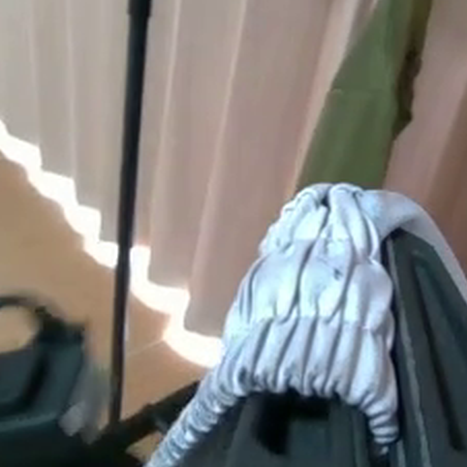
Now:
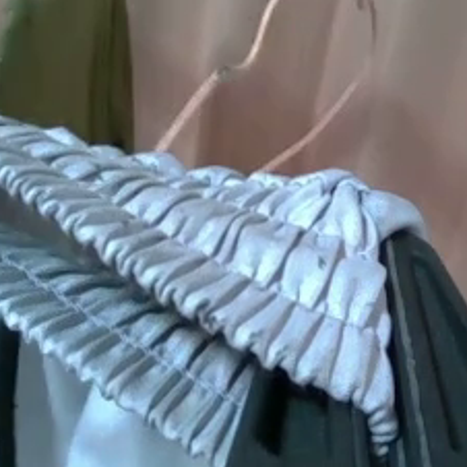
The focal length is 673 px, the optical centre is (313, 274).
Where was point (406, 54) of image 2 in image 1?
out of view
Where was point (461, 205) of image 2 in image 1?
out of view
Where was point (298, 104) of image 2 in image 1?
out of view
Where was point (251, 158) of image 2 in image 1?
out of view
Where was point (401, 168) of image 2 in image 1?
out of view
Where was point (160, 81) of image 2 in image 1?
out of view
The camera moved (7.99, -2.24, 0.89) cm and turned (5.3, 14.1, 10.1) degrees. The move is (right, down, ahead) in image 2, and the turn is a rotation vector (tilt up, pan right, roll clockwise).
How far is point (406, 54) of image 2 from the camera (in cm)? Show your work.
Same point in image 1: out of view, so can't triangulate
Depth ≈ 58.4 cm
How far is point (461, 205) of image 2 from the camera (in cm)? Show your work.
Same point in image 1: out of view, so can't triangulate
Depth ≈ 61.8 cm
